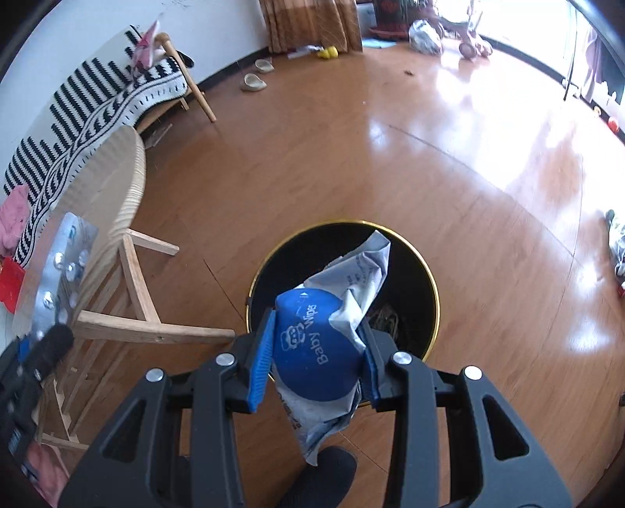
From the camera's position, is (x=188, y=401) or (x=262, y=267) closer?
(x=188, y=401)

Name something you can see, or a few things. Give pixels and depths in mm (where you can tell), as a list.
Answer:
- bin (414,281): 308 mm
- striped sofa (98,94)

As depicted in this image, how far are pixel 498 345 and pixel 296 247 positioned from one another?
1.644 ft

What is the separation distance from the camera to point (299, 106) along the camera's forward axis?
0.948 meters

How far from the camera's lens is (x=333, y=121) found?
837mm

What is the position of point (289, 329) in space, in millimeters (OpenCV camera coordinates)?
(-11, 32, 102)

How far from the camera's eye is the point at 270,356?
0.308 ft

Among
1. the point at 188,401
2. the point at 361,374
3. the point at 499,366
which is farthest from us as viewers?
the point at 499,366

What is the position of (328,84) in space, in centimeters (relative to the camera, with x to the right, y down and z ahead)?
(7.6, -89.4, 101.0)

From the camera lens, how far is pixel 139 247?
795 millimetres

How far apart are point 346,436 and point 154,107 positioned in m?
1.396

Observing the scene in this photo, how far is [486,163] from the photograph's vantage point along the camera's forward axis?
60.6 cm

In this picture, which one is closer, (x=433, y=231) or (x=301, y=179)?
(x=433, y=231)

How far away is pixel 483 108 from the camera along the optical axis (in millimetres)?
735

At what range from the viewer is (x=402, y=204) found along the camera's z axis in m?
0.609

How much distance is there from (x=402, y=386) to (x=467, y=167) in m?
0.792

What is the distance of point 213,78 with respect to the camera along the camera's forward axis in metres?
1.431

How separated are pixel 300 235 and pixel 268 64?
68.43 inches
